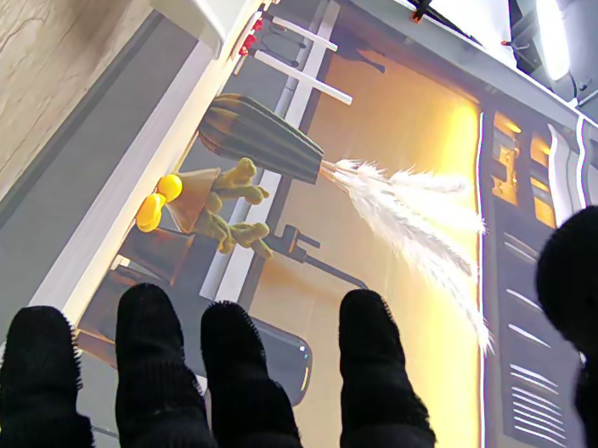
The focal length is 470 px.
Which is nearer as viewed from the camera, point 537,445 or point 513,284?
point 537,445

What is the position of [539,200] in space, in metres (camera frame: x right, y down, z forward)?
(0.472, -0.044, 0.948)

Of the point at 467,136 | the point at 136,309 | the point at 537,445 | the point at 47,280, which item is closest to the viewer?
the point at 136,309

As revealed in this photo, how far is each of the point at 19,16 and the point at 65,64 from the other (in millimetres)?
155

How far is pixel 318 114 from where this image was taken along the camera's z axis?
2.615 ft

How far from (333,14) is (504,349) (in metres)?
0.731

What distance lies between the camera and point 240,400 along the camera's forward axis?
106mm

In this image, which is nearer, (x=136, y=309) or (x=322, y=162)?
(x=136, y=309)

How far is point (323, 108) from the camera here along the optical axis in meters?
0.810

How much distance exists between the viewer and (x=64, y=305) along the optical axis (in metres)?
0.461

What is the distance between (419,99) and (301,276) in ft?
1.738

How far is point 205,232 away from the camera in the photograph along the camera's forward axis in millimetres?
575

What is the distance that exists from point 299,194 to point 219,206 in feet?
0.418

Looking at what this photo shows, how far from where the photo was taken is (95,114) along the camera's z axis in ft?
1.995

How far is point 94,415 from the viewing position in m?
0.415

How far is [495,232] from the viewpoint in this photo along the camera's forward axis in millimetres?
829

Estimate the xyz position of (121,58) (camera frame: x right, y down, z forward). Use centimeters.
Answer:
(-26.2, -24.2, 68.1)

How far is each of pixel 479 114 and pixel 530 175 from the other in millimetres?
165

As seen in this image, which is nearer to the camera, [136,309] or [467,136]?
[136,309]

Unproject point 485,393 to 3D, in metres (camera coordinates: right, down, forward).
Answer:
(0.249, 0.228, 0.622)

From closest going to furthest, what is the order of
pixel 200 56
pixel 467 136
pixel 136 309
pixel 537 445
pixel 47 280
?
pixel 136 309 → pixel 47 280 → pixel 537 445 → pixel 200 56 → pixel 467 136

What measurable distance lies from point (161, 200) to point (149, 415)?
51.2cm

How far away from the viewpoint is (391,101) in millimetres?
912
